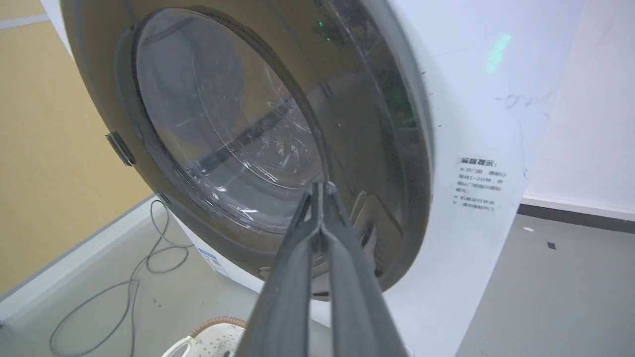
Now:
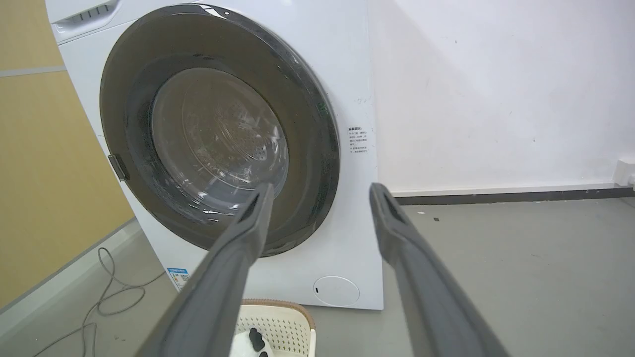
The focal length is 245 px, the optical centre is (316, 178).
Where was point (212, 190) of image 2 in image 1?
[233, 185]
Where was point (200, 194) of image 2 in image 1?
[217, 190]
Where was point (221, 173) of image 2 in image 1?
[246, 164]
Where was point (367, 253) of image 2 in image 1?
[439, 329]
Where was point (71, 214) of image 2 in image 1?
[129, 165]
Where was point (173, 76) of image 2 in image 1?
[151, 23]
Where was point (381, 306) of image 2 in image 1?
out of view
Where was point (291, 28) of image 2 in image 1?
out of view
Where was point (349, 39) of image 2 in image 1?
out of view
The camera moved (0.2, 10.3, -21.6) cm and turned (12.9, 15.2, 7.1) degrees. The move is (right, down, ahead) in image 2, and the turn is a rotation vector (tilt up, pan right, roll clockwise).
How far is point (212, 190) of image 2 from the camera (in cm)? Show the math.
Same point in image 1: (233, 185)
Lens distortion: small
Without the rotation = (233, 185) rotated by (-12.9, -15.2, -7.1) degrees = (151, 264)
Parallax in y = 264 - 190 = 74 px
Pixels from centre = 264 - 178 = 86 px
Depth = (focal length * move down - pixels from centre * move ahead) / parallax = (245 * 10.3 - 86 * (-21.6)) / 74 = (2523.5 - (-1857.6)) / 74 = 4381.1 / 74 = 59.2 cm
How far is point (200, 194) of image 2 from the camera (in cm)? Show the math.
Same point in image 1: (217, 190)
Lens distortion: small
Without the rotation = (217, 190) rotated by (-12.9, -15.2, -7.1) degrees = (129, 274)
Parallax in y = 274 - 194 = 80 px
Pixels from centre = 274 - 178 = 96 px
Depth = (focal length * move down - pixels from centre * move ahead) / parallax = (245 * 10.3 - 96 * (-21.6)) / 80 = (2523.5 - (-2073.6)) / 80 = 4597.1 / 80 = 57.5 cm
